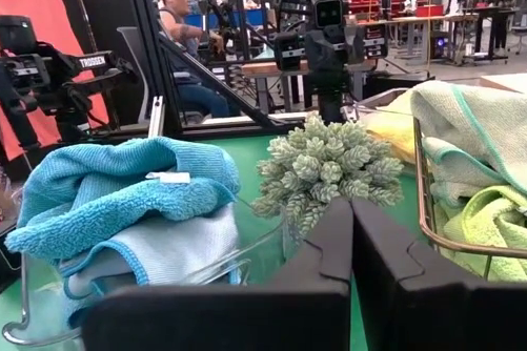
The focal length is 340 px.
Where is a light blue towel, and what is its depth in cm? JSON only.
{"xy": [75, 215], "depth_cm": 20.3}
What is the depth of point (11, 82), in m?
0.65
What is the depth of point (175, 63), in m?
0.73
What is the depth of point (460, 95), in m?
0.33
